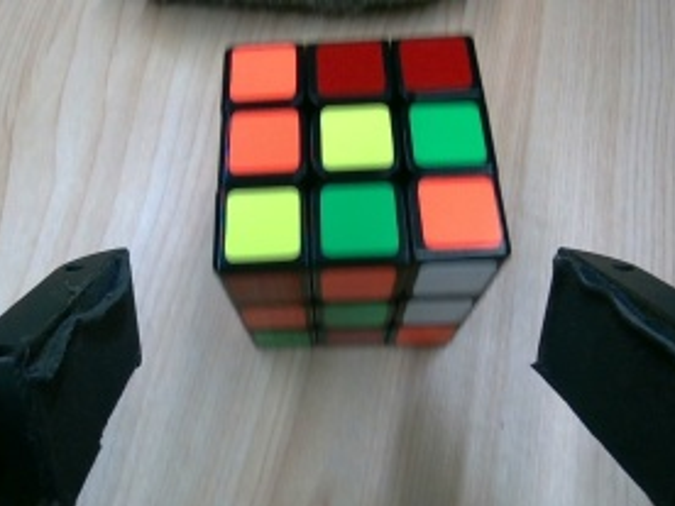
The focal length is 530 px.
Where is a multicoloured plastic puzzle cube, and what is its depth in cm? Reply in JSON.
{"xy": [363, 233], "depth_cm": 10.0}
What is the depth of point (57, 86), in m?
0.193
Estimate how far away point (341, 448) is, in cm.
14.0
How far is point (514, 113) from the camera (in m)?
0.177
